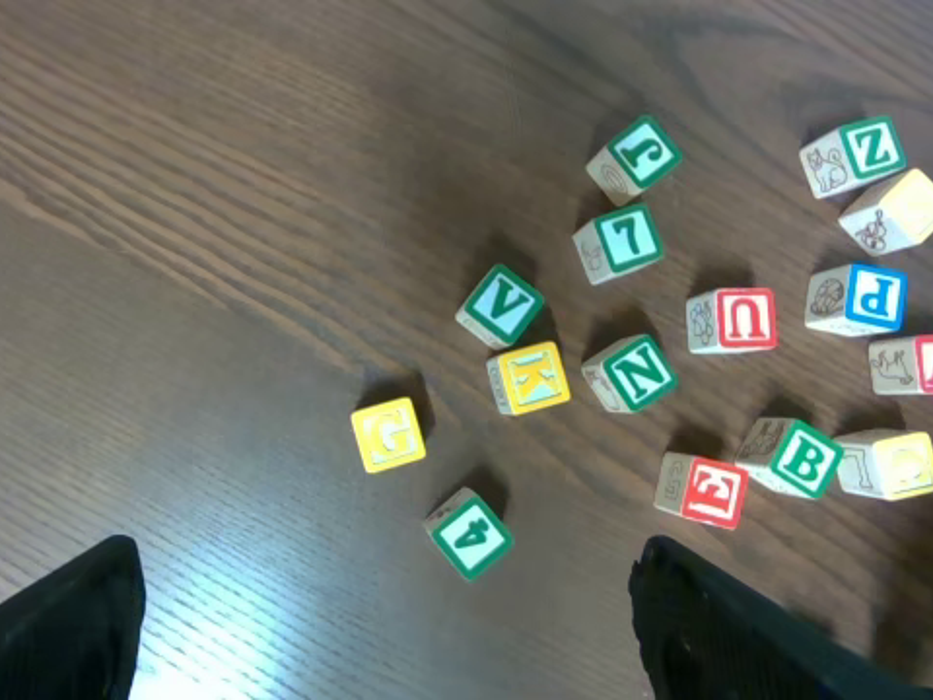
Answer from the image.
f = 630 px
Prompt: How far are the fingers' ends from the small green-lettered wooden cube at 467,531 (centimetres)?
Response: 21.5 centimetres

Prompt: How far are the fingers' ends from the yellow-faced cube at 385,430 (centimetres)?
Response: 20.8 centimetres

